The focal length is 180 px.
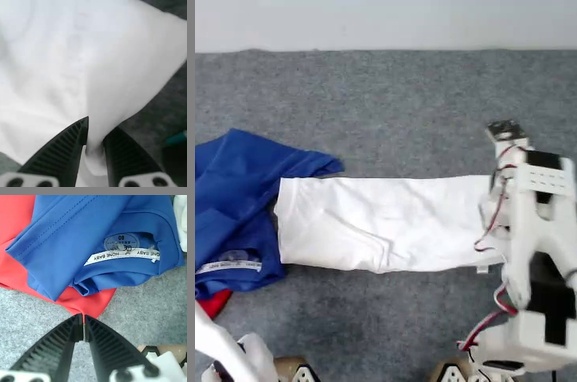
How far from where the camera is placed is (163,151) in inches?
6.36

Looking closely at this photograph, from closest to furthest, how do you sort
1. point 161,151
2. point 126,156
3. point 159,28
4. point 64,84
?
point 126,156, point 159,28, point 64,84, point 161,151

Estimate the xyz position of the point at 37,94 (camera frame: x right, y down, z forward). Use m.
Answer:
(-0.046, 0.001, 0.148)

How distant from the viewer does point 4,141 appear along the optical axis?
167mm

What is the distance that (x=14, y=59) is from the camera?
0.145m

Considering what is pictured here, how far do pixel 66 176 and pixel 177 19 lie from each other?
121 millimetres

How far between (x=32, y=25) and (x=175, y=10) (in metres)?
0.103

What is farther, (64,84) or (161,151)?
(161,151)

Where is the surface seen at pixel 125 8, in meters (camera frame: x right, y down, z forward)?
(0.021, -0.057, 0.117)

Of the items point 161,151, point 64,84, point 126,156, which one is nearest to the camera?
point 126,156

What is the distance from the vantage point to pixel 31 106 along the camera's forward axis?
15.4 centimetres

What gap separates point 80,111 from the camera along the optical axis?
0.148 m

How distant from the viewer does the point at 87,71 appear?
5.31 inches

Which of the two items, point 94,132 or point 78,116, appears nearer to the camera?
point 94,132

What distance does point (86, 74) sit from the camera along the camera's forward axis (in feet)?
0.447

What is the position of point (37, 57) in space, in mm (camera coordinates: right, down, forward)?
(-43, -28, 140)

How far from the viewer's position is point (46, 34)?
5.29 inches

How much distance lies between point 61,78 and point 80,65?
1.9 centimetres

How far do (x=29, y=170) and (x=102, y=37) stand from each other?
3.66 inches

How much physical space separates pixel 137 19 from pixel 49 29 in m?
0.064

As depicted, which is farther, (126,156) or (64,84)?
(64,84)

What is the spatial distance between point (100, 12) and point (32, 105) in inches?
3.61

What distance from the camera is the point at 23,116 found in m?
0.158
